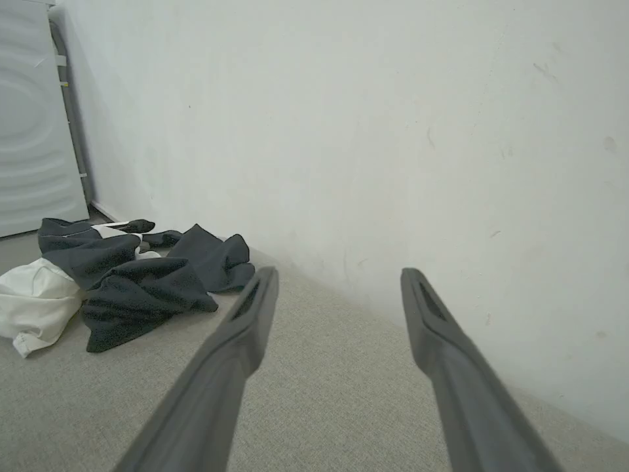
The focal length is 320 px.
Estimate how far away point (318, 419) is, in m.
0.27
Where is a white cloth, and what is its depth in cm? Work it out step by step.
Pixel: (23, 309)
Edges: (4, 336), (53, 264)
Apparent size = √((53 − 4)² + (336 − 264)²) = 87 px
Physical size ≈ 8.5 cm
Distance = focal length × physical size ÷ apparent size = 320 × 8.5 ÷ 87 = 31.3 cm
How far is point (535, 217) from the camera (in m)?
0.39
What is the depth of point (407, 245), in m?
0.52
